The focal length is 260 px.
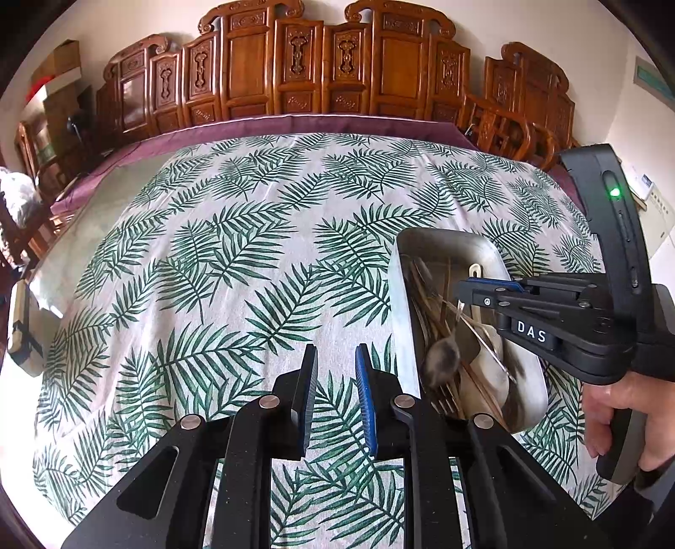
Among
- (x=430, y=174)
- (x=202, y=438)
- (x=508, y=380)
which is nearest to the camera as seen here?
(x=202, y=438)

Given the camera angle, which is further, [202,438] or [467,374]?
[467,374]

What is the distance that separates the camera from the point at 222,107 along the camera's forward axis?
0.945 metres

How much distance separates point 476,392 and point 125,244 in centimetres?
49.7

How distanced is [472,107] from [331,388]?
1280mm

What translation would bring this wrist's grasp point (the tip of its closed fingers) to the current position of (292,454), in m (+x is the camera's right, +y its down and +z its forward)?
(-0.013, 0.017, -0.063)

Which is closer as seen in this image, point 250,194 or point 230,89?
point 250,194

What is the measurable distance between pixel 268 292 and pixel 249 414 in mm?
205

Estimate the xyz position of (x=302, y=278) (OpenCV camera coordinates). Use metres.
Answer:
(-0.038, -0.009, 0.281)

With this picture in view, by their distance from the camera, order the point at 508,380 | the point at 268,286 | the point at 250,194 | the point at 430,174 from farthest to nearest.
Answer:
the point at 430,174 > the point at 250,194 > the point at 268,286 > the point at 508,380

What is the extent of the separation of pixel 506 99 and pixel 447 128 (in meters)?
0.461

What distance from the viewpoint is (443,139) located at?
0.863 m

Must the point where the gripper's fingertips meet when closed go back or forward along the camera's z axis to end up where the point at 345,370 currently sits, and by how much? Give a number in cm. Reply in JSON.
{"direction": "forward", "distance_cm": 9.2}

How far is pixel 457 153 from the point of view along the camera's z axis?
1.732 feet

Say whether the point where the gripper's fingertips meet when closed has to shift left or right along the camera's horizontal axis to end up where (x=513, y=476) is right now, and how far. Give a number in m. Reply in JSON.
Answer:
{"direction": "right", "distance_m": 0.050}

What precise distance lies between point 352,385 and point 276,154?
45.6 cm

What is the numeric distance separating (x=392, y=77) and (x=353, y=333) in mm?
1211

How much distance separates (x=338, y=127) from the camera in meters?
0.860

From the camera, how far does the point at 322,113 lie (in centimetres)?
100.5

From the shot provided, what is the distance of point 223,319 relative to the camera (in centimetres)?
24.6

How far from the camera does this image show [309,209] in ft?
1.161

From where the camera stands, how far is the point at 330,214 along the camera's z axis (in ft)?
1.144

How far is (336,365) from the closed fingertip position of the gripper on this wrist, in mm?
101

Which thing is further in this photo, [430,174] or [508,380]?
[430,174]

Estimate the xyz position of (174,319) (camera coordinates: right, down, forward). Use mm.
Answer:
(-176, 35, 241)

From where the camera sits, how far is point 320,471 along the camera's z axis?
16.9cm

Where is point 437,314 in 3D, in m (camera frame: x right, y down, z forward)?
(0.100, 0.027, 0.244)
